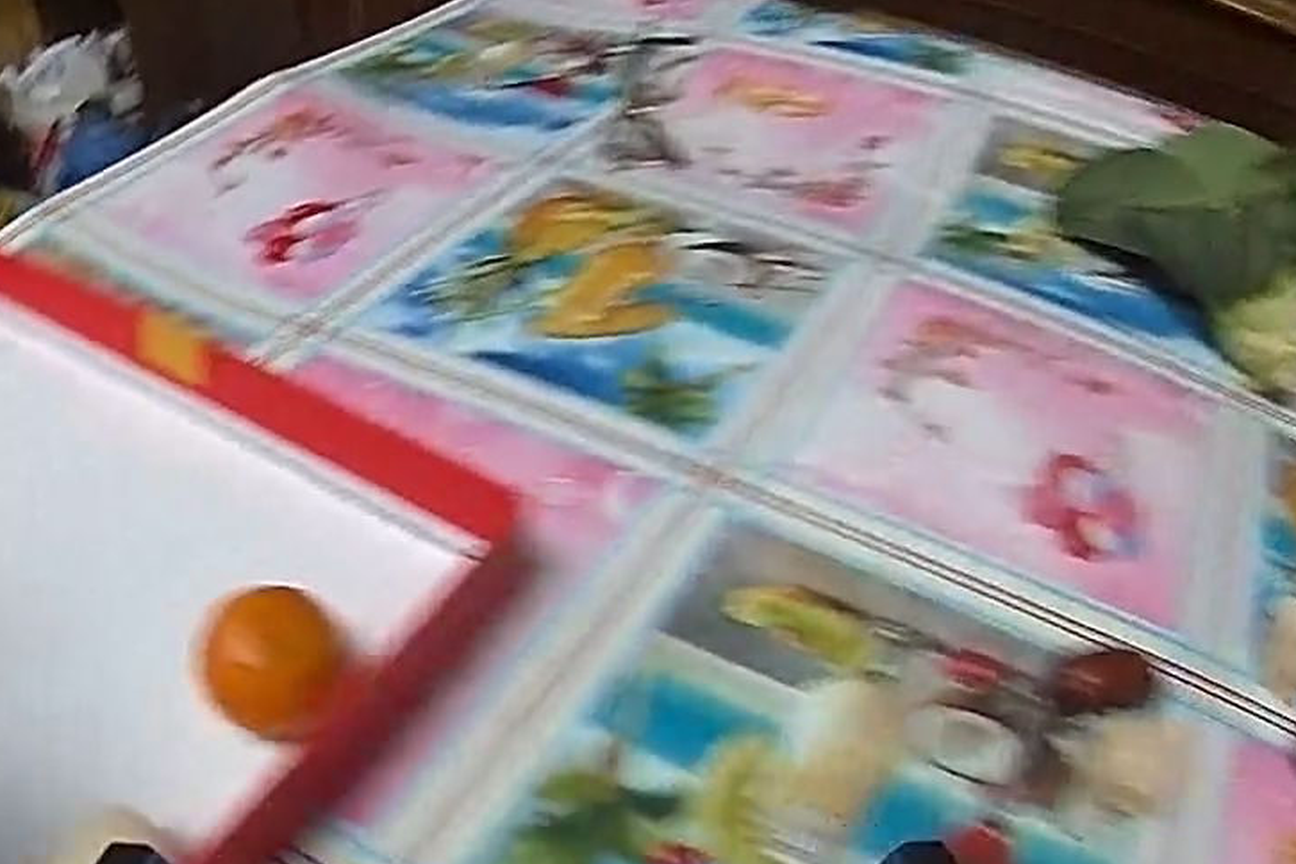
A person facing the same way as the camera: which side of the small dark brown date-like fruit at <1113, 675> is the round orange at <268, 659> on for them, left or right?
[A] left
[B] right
A
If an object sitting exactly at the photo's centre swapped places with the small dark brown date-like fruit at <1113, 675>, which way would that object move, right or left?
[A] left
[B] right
B
